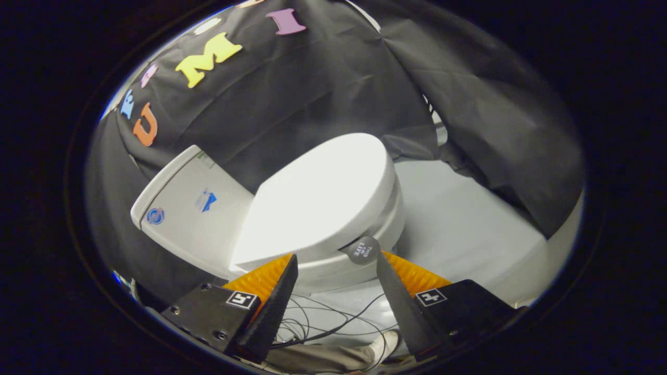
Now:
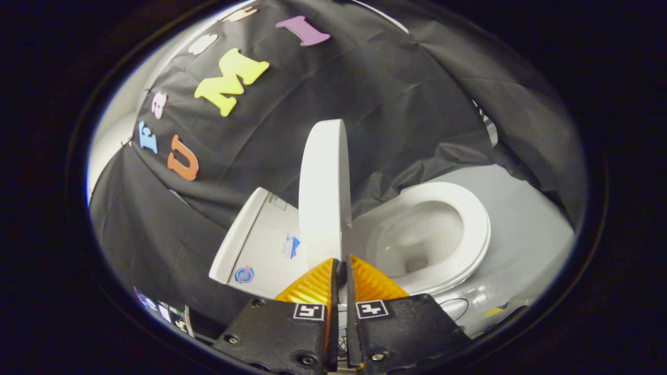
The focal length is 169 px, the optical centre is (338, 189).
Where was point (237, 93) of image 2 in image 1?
[207, 69]
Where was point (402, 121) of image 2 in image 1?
[347, 109]
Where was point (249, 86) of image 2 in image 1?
[218, 64]
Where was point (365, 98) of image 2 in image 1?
[316, 83]
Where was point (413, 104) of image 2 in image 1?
[362, 94]
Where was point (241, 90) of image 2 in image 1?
[211, 67]
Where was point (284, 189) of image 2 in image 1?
[225, 163]
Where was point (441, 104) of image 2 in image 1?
[391, 96]
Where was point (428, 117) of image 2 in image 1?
[375, 108]
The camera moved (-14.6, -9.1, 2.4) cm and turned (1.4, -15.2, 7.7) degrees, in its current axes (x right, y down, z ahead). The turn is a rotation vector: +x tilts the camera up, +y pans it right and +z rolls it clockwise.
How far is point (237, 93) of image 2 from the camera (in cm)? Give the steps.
In image 1: (207, 69)
Lens distortion: too large to triangulate
Estimated depth ≈ 60.6 cm
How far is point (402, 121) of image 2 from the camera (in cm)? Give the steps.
In image 1: (347, 109)
Lens distortion: too large to triangulate
Estimated depth ≈ 82.7 cm
